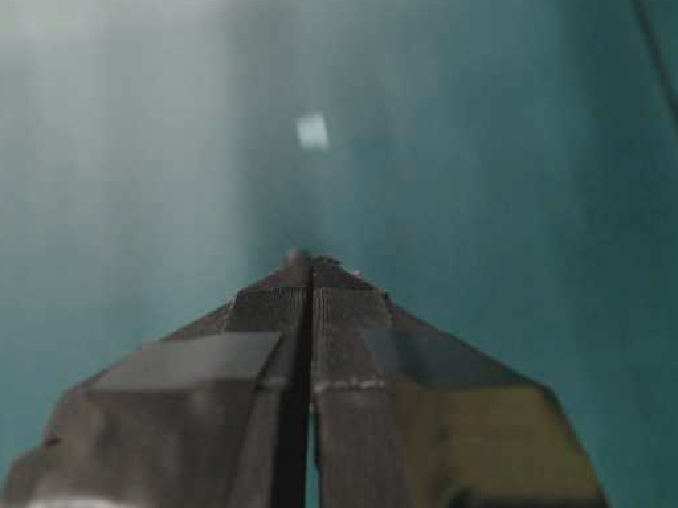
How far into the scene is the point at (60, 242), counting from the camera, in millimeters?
~360 mm

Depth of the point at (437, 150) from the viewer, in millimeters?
~353 mm

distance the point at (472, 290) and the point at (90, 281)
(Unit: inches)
~6.1 in

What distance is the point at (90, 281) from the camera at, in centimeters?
~35.2 cm

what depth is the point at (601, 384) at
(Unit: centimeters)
~31.6 cm

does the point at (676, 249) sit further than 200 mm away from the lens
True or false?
True

